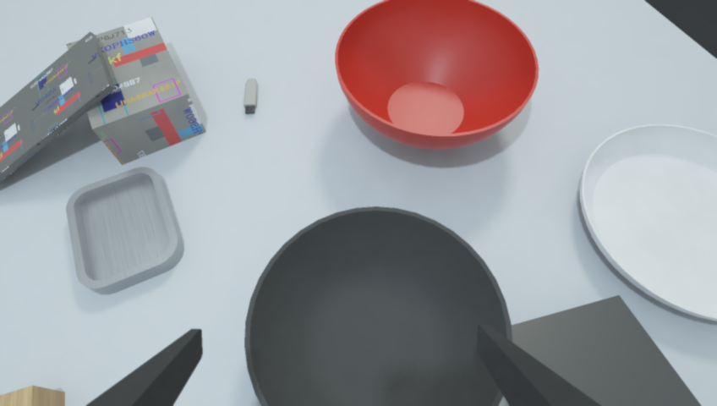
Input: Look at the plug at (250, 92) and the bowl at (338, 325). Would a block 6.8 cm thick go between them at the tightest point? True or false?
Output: True.
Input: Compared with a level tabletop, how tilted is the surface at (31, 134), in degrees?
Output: 23°.
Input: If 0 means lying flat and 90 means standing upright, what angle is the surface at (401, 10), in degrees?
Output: 73°.
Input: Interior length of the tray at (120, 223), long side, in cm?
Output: 7.5 cm.
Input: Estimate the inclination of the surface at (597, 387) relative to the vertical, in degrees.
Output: 78°.
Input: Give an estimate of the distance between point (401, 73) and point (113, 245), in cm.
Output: 26.5 cm.
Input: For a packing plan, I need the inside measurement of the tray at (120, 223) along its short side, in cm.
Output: 5.6 cm.
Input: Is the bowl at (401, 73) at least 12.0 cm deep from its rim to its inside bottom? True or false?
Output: False.
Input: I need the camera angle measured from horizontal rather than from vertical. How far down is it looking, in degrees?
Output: 60°.
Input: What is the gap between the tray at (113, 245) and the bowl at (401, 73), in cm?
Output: 14.9 cm.
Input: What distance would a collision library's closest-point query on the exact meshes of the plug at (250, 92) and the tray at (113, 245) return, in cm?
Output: 8.7 cm.
